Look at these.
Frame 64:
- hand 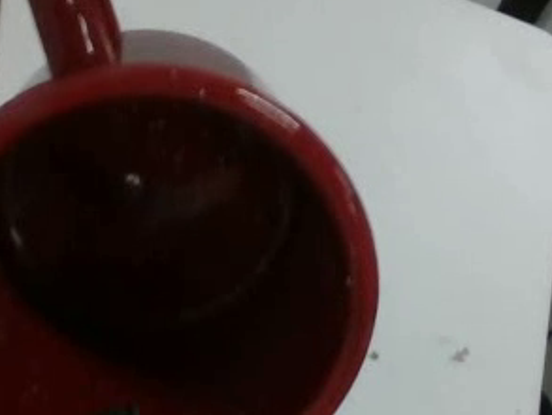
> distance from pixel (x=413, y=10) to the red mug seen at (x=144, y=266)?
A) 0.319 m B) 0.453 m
B
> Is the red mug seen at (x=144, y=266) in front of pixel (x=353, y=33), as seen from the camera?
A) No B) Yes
B
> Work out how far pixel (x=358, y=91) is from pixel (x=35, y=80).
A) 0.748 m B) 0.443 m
B
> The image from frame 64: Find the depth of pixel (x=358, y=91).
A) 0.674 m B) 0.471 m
A
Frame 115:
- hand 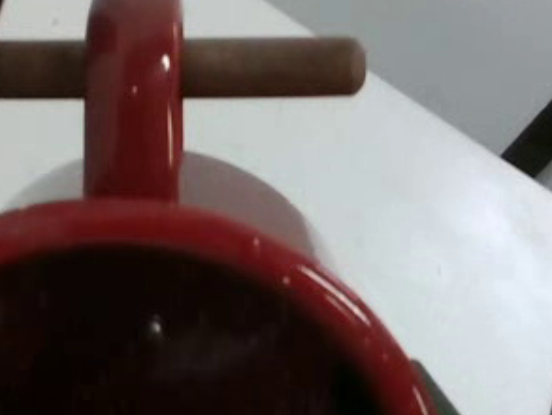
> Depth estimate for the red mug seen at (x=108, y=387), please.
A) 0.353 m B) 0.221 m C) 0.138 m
B
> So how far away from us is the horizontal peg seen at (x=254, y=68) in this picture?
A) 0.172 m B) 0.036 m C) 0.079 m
A
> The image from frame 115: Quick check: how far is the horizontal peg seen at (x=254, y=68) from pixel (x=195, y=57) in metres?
0.009 m
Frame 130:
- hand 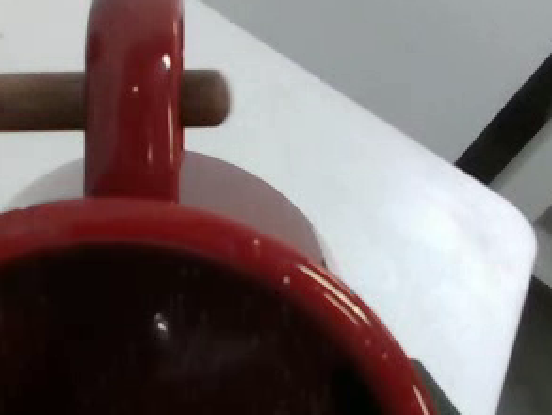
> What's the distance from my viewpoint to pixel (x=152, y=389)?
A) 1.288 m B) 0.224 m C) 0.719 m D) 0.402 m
B
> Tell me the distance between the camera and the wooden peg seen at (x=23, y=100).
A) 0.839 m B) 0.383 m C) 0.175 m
C
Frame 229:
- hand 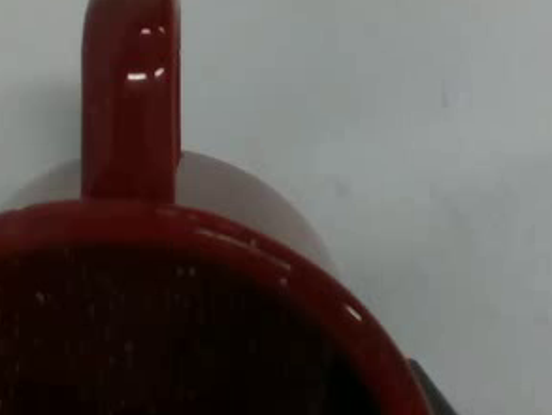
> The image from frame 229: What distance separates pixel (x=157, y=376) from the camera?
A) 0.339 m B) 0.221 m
B
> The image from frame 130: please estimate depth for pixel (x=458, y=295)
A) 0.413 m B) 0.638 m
B
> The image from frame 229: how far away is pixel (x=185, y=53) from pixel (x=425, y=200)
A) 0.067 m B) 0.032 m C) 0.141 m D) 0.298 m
A
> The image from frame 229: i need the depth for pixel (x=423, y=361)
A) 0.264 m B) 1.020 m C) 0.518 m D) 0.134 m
A
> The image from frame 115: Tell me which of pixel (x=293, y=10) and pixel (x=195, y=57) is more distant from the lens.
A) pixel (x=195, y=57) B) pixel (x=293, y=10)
B
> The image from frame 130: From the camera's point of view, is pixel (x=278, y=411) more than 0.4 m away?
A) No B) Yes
A
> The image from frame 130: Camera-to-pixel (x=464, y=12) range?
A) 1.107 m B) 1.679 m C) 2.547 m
A
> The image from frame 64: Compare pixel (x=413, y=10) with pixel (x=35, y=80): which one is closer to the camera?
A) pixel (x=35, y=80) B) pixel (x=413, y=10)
A
